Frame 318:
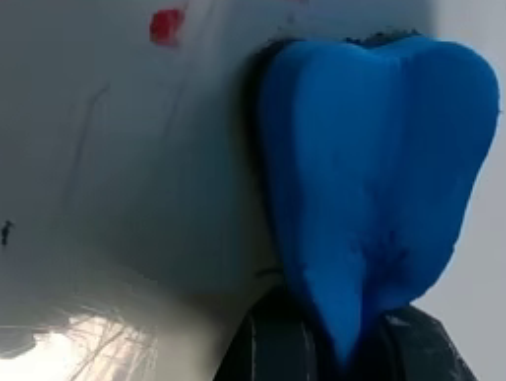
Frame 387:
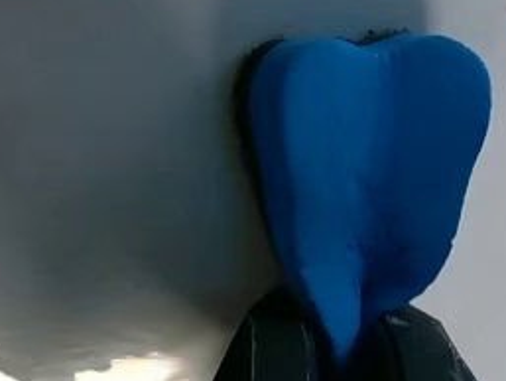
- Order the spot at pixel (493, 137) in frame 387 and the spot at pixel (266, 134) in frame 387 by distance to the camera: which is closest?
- The spot at pixel (266, 134) in frame 387
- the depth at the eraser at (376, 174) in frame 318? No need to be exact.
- 11 cm
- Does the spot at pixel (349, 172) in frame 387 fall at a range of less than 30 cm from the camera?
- Yep
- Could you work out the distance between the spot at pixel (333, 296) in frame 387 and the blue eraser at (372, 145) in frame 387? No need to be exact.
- 2 cm
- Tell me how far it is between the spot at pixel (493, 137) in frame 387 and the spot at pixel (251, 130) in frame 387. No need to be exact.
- 5 cm
